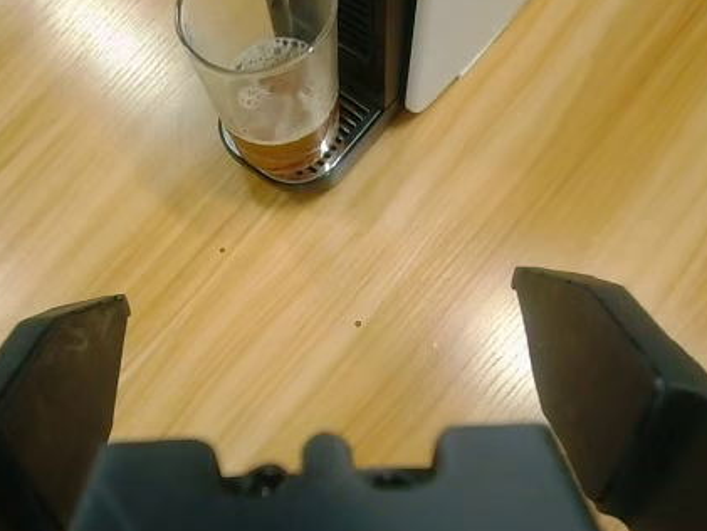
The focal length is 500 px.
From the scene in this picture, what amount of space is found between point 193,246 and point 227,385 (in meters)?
0.092

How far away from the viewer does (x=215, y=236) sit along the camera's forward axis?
314mm

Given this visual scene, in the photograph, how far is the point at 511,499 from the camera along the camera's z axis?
4.9 centimetres

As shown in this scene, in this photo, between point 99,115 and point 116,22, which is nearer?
point 99,115

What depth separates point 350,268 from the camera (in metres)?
0.306

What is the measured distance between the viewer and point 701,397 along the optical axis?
7.3cm

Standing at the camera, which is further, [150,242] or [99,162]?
[99,162]

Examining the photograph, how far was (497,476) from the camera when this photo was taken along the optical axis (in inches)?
2.02

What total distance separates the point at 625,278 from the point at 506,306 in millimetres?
70

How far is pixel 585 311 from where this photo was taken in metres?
0.097

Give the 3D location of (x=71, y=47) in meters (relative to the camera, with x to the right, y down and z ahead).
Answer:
(-0.203, -0.156, 0.367)

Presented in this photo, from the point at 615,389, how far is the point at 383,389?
0.202 m

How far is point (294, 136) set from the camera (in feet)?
0.888

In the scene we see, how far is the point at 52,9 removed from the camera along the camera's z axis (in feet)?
1.248

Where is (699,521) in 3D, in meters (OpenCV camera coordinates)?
(0.050, 0.037, 0.071)

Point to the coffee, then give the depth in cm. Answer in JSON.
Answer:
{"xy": [276, 153], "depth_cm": 28.0}

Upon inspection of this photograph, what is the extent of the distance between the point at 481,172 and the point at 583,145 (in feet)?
0.213

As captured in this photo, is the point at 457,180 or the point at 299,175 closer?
the point at 299,175
